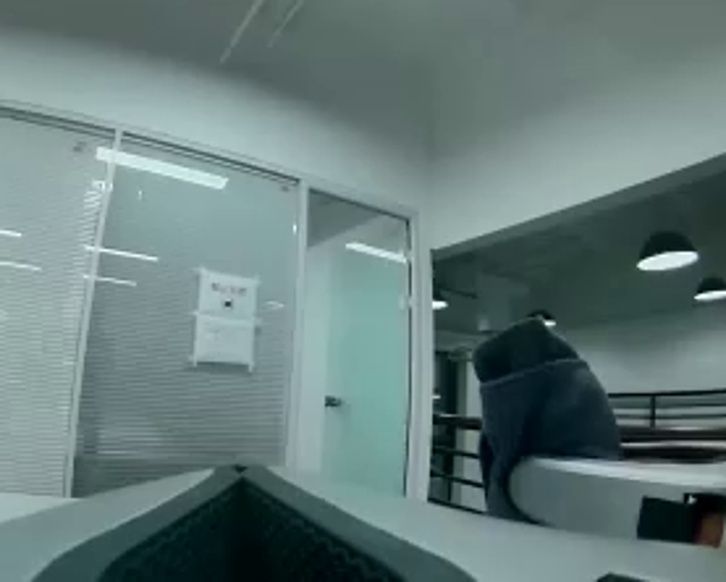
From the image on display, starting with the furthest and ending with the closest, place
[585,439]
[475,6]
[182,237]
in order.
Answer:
[475,6], [182,237], [585,439]

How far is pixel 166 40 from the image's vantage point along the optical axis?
6.664 feet

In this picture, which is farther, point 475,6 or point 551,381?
point 475,6

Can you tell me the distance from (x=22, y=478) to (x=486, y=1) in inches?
162.81

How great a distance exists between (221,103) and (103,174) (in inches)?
35.53

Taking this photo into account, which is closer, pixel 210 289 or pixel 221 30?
pixel 210 289

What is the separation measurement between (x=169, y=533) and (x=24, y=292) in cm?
196.8

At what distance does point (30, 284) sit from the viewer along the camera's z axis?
4.546 feet

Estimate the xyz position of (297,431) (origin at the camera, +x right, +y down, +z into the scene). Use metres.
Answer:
(-0.350, 0.815, 2.217)

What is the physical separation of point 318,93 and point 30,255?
2.227 meters

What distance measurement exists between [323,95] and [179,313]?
191.9cm

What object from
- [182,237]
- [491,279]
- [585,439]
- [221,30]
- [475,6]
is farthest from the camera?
[491,279]

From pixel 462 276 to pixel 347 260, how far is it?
2125 mm

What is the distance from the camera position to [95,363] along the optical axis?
1.537 meters

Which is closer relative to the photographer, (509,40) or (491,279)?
(509,40)

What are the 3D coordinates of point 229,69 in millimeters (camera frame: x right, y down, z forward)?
(-802, -1470, 2285)

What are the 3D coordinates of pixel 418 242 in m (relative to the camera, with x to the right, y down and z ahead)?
(0.427, -0.369, 3.136)

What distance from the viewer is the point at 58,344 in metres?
1.438

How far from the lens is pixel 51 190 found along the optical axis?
1.499 metres

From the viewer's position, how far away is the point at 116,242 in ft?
5.525

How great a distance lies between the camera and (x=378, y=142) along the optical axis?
301.4cm

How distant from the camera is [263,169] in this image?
7.561 ft

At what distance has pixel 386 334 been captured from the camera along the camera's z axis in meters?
2.969
